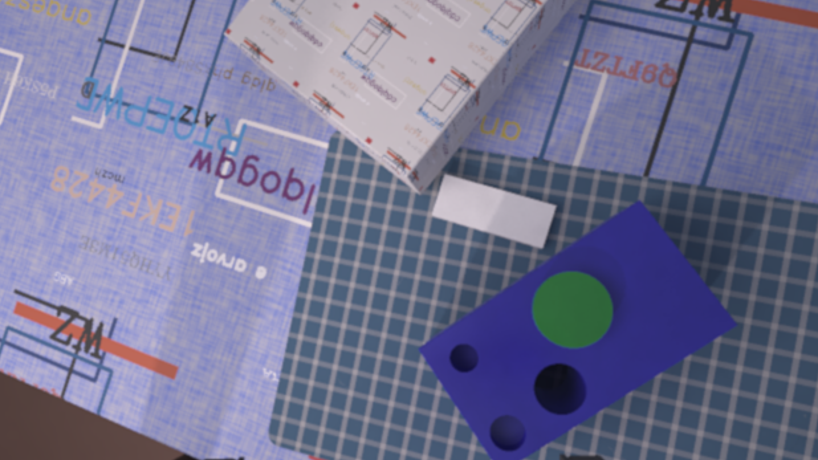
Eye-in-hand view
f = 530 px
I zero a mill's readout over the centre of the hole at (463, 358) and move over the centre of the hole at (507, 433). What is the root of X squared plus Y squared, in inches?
about 1.5 inches
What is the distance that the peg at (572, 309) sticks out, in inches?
about 0.3 inches
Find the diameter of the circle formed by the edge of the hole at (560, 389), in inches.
about 0.9 inches
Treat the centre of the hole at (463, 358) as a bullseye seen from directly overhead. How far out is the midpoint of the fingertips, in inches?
about 0.7 inches
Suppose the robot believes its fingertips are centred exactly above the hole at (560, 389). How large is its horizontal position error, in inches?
about 2.1 inches
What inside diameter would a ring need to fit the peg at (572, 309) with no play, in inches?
about 1.3 inches
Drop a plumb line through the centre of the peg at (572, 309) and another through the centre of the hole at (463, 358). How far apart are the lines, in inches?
about 2.1 inches
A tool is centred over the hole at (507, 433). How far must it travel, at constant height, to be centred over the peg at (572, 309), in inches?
about 2.5 inches
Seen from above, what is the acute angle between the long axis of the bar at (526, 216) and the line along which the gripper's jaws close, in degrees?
about 19 deg
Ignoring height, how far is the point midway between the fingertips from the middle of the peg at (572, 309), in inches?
about 2.7 inches
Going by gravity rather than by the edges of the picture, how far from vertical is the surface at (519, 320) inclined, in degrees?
about 90 deg
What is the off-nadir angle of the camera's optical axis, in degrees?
about 11 deg
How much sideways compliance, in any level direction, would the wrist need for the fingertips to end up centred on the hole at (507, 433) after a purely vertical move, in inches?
about 1.4 inches
